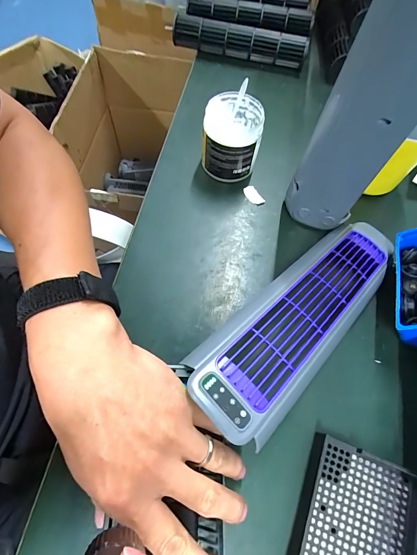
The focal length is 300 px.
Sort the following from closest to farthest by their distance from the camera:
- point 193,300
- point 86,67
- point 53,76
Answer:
1. point 193,300
2. point 86,67
3. point 53,76

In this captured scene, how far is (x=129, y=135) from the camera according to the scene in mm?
1121

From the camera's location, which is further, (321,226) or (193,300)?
(321,226)

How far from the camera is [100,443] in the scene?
177mm

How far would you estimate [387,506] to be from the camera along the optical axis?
258mm

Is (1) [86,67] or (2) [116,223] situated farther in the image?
(1) [86,67]

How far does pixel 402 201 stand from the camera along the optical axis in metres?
0.448

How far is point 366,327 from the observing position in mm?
339

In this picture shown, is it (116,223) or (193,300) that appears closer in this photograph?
(193,300)

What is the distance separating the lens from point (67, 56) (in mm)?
1252

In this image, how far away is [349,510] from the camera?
10.06 inches

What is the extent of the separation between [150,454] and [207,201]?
30.8 centimetres

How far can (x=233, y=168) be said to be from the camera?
0.393 meters

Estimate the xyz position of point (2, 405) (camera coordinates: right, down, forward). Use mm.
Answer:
(-223, 139, 326)

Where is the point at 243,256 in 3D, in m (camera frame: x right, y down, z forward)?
(0.043, -0.026, 0.369)

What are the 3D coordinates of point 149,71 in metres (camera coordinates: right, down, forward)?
(-0.184, -0.637, 0.929)

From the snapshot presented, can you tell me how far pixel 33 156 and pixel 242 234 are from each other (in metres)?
0.236

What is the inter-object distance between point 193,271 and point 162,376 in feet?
0.538

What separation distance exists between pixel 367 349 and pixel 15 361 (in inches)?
15.64

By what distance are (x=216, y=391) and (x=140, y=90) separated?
1.082 m

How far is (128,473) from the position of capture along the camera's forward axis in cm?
17.7

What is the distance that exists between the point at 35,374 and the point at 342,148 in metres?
0.326

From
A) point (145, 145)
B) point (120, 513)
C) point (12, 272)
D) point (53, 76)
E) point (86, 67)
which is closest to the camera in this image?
point (120, 513)
